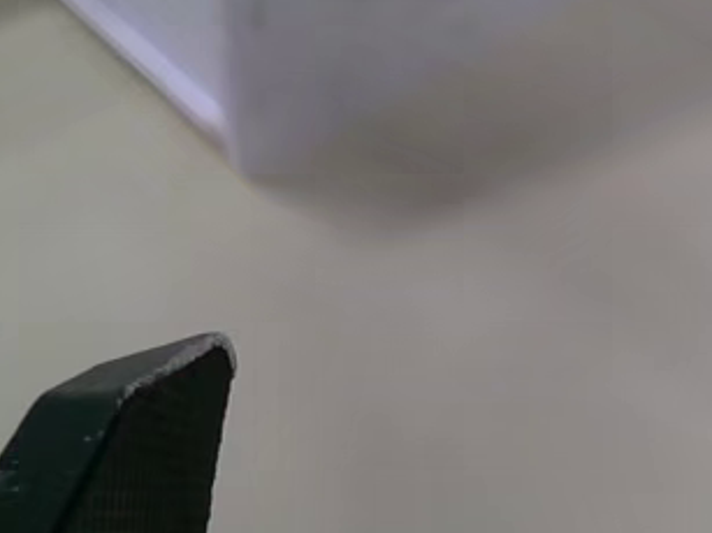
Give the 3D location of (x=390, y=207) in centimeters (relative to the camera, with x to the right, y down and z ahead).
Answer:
(1.0, -1.6, 25.2)

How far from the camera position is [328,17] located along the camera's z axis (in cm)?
23.8

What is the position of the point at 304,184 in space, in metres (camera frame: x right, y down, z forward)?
(-0.013, -0.023, 0.255)

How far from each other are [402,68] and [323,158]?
1.63 inches

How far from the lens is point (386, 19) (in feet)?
0.842

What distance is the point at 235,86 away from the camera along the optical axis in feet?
0.770

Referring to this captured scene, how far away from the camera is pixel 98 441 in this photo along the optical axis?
7.0cm

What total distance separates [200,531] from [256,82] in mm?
162

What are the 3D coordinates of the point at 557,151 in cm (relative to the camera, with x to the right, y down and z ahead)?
(6.0, -3.4, 26.7)

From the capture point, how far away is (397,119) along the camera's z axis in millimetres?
271

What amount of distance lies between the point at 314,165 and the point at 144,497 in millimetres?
189

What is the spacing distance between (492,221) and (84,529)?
196 millimetres

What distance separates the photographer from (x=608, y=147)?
27.0cm

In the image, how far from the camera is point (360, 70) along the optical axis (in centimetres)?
26.4

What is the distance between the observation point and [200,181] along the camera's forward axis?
0.833 feet

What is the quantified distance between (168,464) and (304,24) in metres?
0.171

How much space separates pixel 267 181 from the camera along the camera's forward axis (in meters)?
0.255
